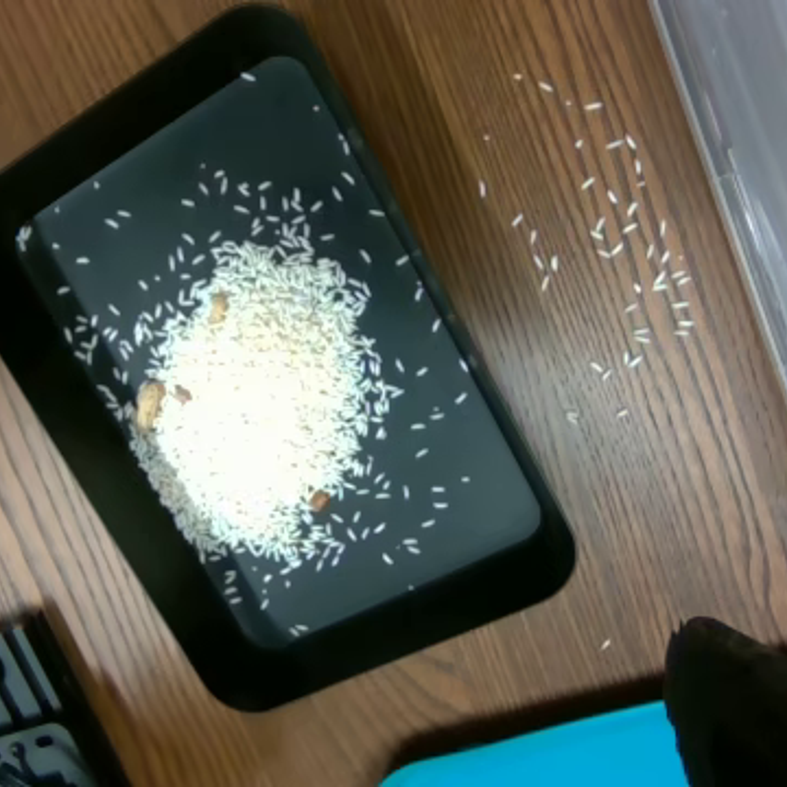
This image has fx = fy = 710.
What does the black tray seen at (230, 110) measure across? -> Roughly 19.2cm.
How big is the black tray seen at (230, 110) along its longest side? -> Roughly 28.8cm.
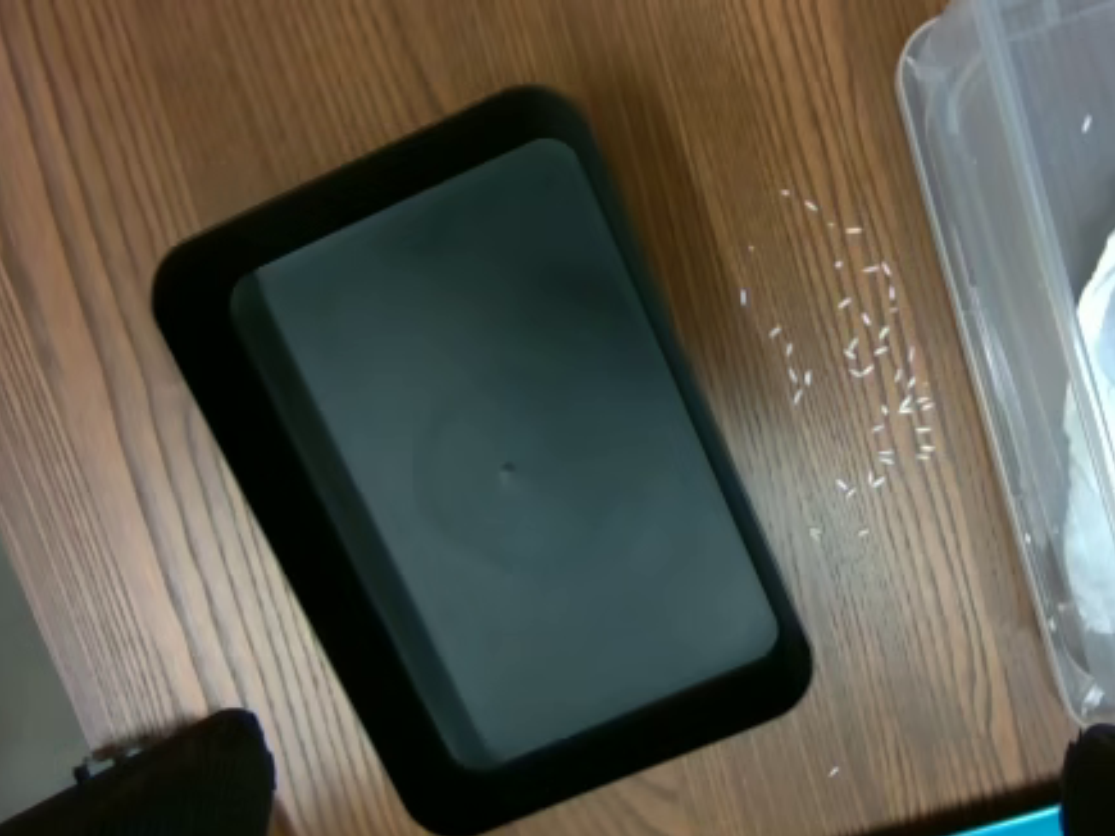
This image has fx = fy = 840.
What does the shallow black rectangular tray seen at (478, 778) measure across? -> Roughly 19.2cm.
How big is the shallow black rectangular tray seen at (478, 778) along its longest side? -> Roughly 28.7cm.
